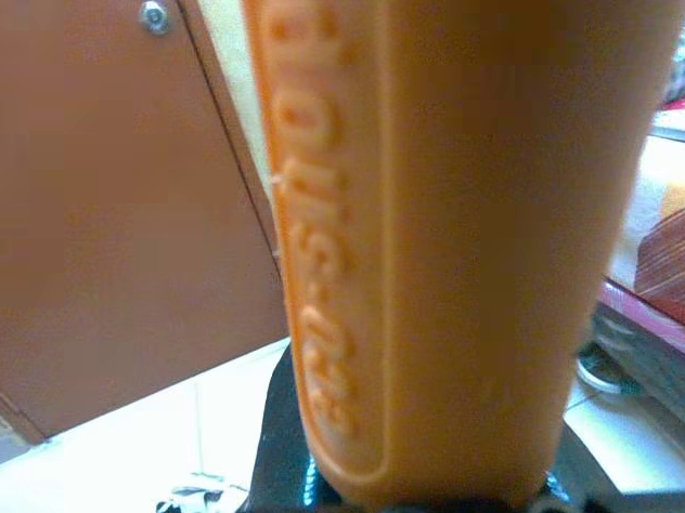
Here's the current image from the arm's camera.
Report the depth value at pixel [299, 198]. 5.8 cm.
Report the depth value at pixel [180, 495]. 95.0 cm.
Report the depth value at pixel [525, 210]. 4.9 cm.
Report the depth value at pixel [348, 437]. 6.7 cm.
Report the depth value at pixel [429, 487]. 6.6 cm.
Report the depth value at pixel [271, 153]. 6.1 cm.
